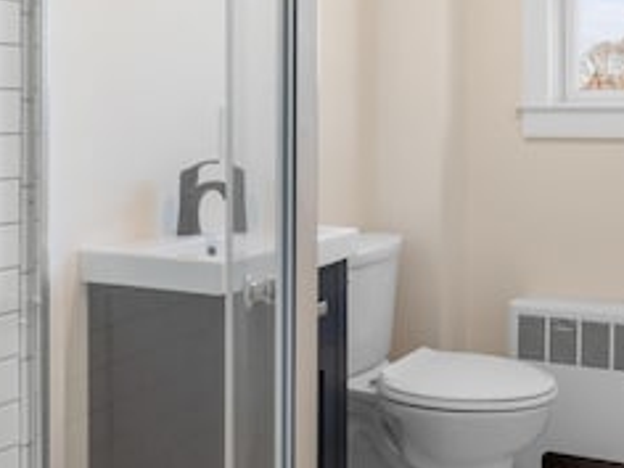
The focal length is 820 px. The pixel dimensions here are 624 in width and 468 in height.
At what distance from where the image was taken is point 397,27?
8.79 ft

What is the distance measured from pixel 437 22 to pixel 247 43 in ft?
5.81

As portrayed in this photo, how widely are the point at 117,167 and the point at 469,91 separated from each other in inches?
72.2

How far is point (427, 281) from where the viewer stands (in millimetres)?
2686

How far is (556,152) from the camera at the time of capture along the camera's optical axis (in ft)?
8.41

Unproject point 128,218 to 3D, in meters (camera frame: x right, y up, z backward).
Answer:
(-0.21, 0.03, -1.09)

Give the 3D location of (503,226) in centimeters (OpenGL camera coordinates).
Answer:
(64, 2, -270)

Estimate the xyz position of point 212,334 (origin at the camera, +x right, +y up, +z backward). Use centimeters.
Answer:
(-11, -12, -109)

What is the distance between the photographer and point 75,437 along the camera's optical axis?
113cm

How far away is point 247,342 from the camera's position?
1.02 m

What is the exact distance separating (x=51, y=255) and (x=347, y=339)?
1217 mm

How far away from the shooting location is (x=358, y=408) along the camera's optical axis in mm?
2395

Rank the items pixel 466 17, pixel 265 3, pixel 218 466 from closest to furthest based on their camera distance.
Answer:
pixel 265 3 < pixel 218 466 < pixel 466 17

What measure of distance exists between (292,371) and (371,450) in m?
1.56

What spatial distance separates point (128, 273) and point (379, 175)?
1746mm

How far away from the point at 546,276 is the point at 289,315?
72.9 inches

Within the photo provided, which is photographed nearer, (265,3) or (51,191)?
(265,3)

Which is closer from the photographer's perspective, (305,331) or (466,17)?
(305,331)

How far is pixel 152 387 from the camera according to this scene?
1.13m

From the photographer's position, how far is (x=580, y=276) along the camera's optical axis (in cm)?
257

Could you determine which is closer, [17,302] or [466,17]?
[17,302]

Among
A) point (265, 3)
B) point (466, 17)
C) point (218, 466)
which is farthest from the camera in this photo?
point (466, 17)

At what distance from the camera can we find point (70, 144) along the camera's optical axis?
1073mm
